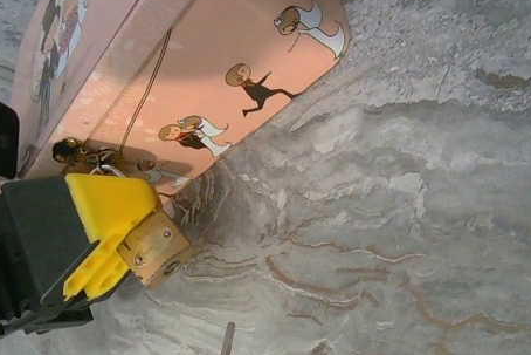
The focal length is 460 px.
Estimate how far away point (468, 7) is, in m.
0.15
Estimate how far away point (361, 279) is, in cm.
16.3
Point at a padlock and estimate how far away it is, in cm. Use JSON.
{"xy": [158, 251], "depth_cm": 21.6}
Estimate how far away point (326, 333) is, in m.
0.17
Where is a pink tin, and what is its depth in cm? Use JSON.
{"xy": [211, 57], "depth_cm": 18.6}
